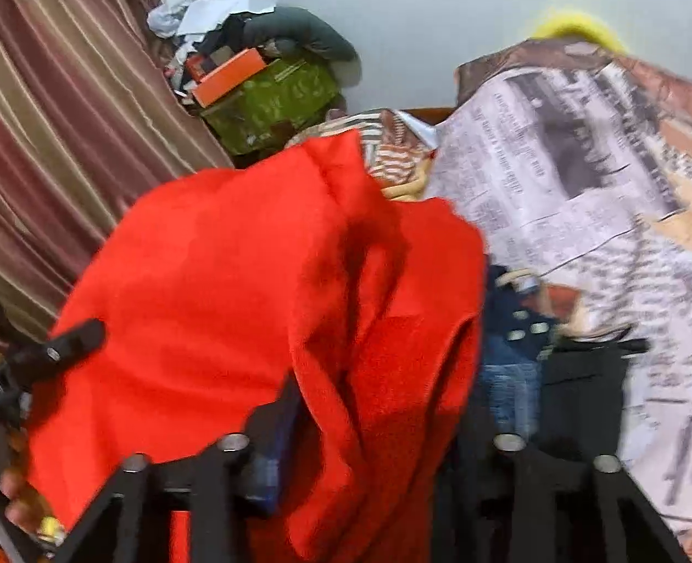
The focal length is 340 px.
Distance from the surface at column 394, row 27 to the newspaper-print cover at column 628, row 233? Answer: Best guess: 1193 mm.
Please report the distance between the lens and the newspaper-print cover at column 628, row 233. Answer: The depth is 199 mm.
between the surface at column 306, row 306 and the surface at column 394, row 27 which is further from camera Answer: The more distant is the surface at column 394, row 27.
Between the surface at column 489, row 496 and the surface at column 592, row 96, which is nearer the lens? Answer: Pretty sure it's the surface at column 489, row 496.
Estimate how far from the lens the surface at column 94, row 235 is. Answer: Depth: 1089 mm.
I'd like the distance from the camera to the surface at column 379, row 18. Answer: The camera is 972 mm from the surface at column 379, row 18.
